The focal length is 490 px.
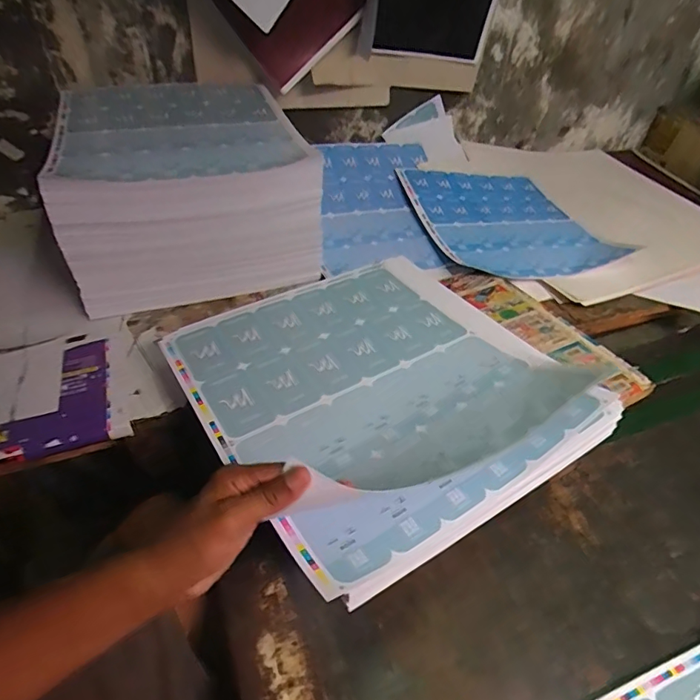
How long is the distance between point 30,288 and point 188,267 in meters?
0.301

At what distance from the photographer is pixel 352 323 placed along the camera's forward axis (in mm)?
638

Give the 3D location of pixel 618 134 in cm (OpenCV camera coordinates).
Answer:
(73.9, -59.4, 134.3)

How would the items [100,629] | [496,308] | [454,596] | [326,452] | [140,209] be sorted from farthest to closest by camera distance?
[496,308], [140,209], [454,596], [326,452], [100,629]

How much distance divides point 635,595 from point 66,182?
2.814 ft

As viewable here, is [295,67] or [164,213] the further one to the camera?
[295,67]

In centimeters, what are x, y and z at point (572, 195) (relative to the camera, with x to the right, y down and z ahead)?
(64.9, -45.0, 141.9)

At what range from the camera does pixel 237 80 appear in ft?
2.873

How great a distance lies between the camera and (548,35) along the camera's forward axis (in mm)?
1073

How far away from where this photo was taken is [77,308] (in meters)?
0.759

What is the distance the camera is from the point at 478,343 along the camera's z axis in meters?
0.607

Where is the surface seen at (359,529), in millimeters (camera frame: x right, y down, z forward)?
(8, 154, 418)

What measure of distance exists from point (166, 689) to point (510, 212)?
0.979 meters

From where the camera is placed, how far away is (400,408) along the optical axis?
524mm

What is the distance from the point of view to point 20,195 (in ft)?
3.186

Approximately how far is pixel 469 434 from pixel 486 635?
9.66 inches

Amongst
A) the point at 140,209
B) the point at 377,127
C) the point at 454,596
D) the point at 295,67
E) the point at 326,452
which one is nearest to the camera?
the point at 326,452

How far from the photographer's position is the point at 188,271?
0.741 meters

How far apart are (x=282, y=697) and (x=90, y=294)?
575mm

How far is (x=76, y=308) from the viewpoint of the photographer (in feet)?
2.497

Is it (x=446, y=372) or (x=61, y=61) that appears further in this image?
(x=61, y=61)

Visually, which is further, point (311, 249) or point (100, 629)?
point (311, 249)

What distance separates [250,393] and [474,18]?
0.887 m
